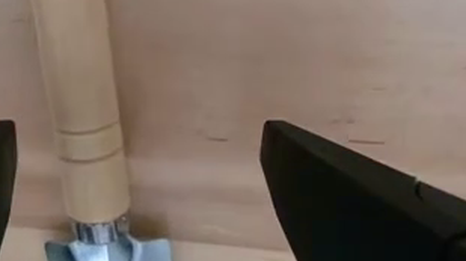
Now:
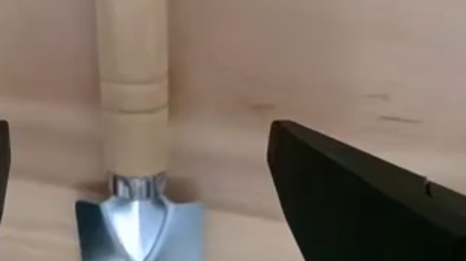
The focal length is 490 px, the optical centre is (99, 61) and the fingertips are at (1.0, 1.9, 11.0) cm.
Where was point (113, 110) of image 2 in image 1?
[70, 158]
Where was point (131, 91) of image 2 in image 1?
[85, 139]
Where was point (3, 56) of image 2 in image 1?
out of view
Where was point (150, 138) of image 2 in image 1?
[109, 180]
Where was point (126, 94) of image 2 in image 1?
[81, 142]
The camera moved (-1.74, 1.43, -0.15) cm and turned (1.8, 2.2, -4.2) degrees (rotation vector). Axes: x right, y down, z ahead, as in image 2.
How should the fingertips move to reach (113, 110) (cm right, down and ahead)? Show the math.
Same point in image 1: (70, 158)
Lens distortion: small
With the camera's turn undone = (70, 158) rotated by (-1.8, -2.2, 4.2) degrees = (43, 171)
Parallax in x = 43 - 113 = -70 px
Pixels from centre = 43 - 99 = -56 px
Depth = (focal length · move right - pixels from centre · move ahead) / parallax = (490 · (-1.74) - (-56) · (-0.15)) / (-70) = (-852.6 - 8.4) / (-70) = -861 / (-70) = 12.3 cm
Right of the camera = (x - centre x) · depth / focal length = (113 - 99) · 12.3 / 490 = 0.4 cm
Down from the camera = (y - centre y) · depth / focal length = (110 - 61) · 12.3 / 490 = 1.2 cm
Offset = (right, down, depth) - fingertips = (0.4, 1.2, 12.3) - (1.0, 1.9, 11.0) = (-0.6, -0.7, 1.3) cm
Would the fingertips close on that exact spot? maybe
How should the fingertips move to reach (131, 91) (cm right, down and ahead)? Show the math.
Same point in image 1: (85, 139)
Lens distortion: small
With the camera's turn undone = (85, 139) rotated by (-1.8, -2.2, 4.2) degrees = (60, 153)
Parallax in x = 60 - 131 = -71 px
Pixels from centre = 60 - 99 = -39 px
Depth = (focal length · move right - pixels from centre · move ahead) / parallax = (490 · (-1.74) - (-39) · (-0.15)) / (-71) = (-852.6 - 5.85) / (-71) = -858.45 / (-71) = 12.1 cm
Right of the camera = (x - centre x) · depth / focal length = (131 - 99) · 12.1 / 490 = 0.8 cm
Down from the camera = (y - centre y) · depth / focal length = (91 - 61) · 12.1 / 490 = 0.7 cm
Offset = (right, down, depth) - fingertips = (0.8, 0.7, 12.1) - (1.0, 1.9, 11.0) = (-0.2, -1.2, 1.1) cm
Would the fingertips close on that exact spot? maybe
